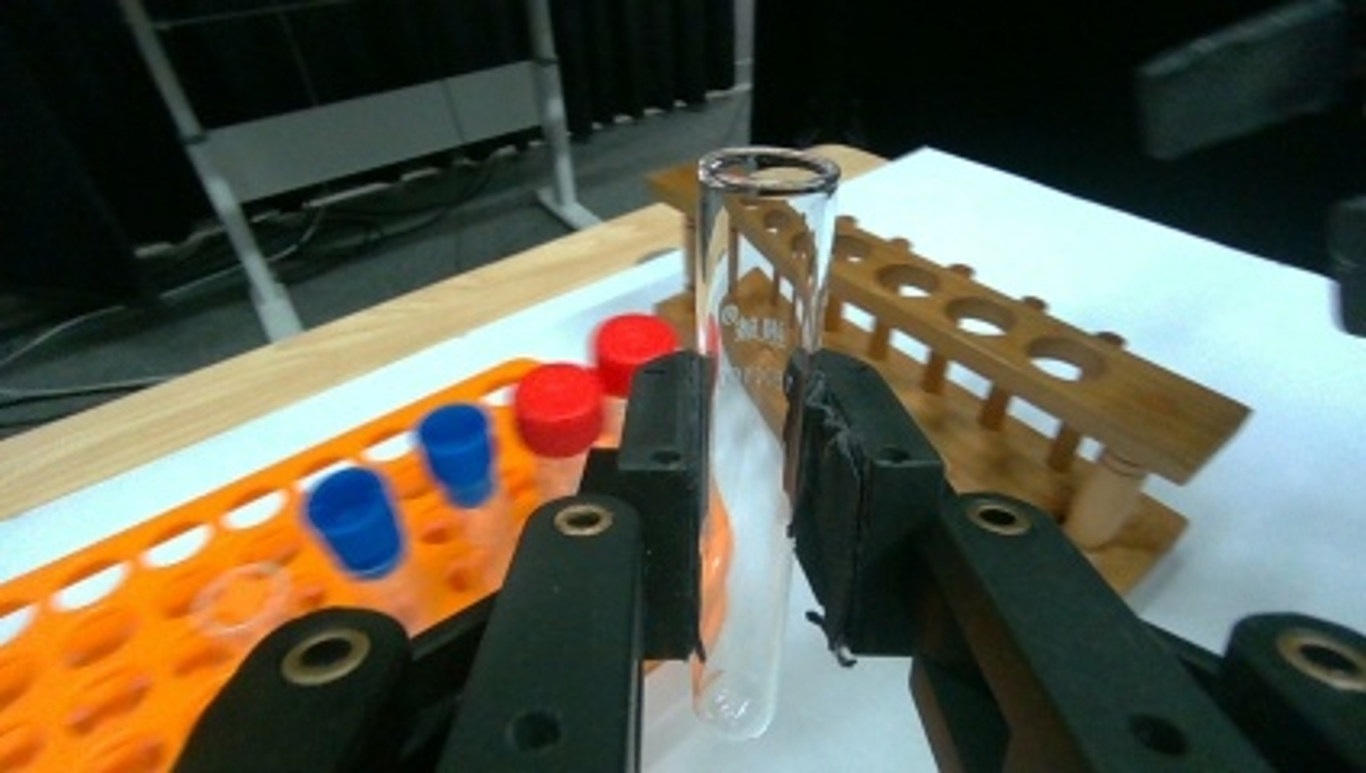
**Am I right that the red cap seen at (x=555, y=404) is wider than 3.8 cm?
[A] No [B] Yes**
A

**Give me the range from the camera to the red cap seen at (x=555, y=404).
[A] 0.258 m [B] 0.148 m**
B

